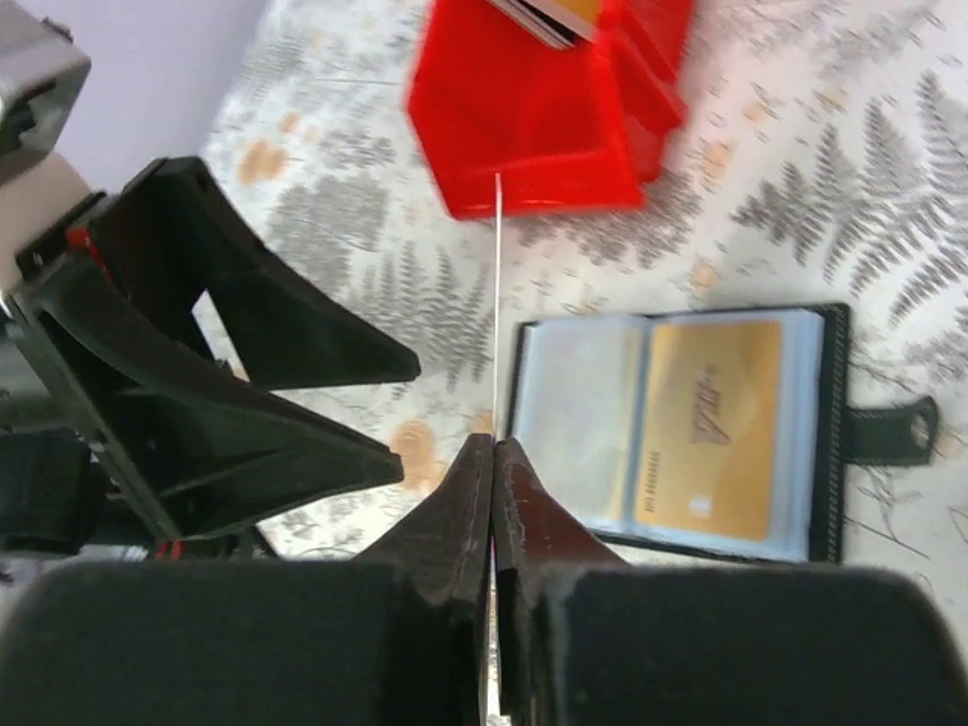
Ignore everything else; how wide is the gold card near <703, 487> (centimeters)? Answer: 5 centimeters
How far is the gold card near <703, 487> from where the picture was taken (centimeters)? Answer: 26 centimeters
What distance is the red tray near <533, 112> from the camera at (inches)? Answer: 15 inches
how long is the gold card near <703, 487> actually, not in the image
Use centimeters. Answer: 8 centimeters
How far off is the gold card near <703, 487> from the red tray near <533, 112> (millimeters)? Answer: 239 millimeters
